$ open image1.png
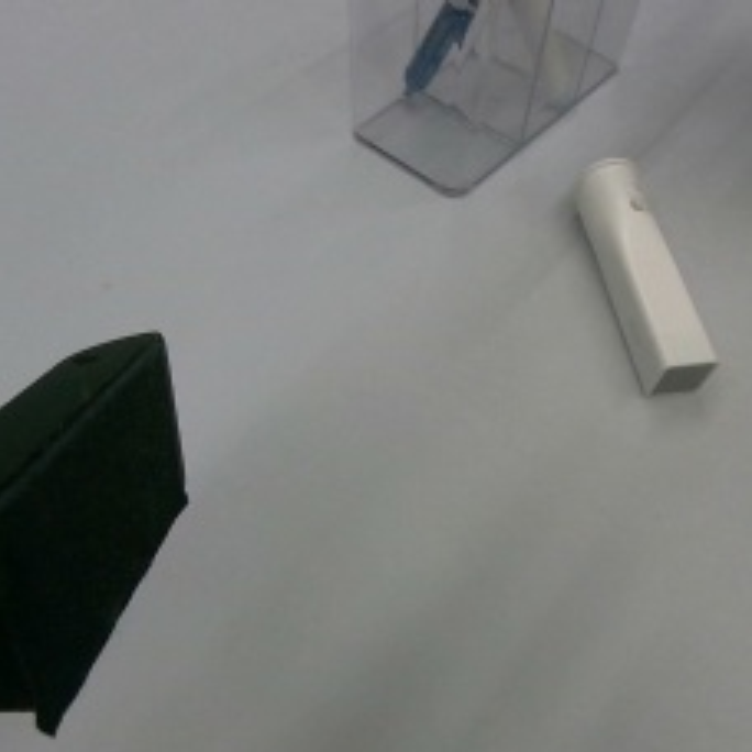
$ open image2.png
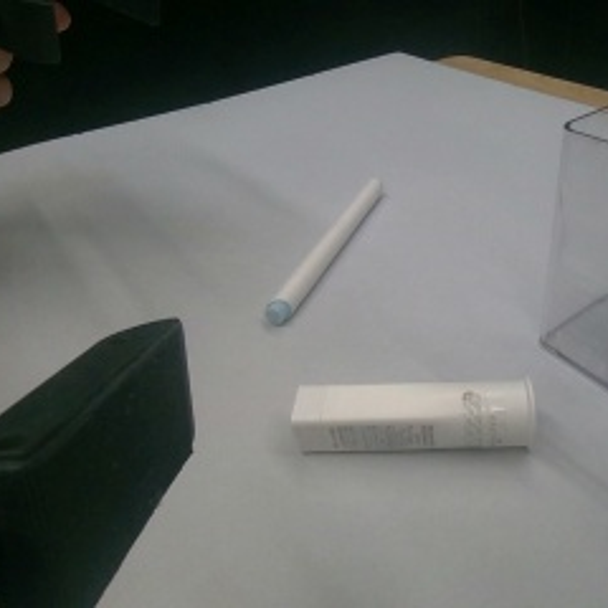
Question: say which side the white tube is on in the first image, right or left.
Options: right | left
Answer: right

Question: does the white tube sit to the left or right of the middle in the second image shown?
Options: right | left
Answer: right

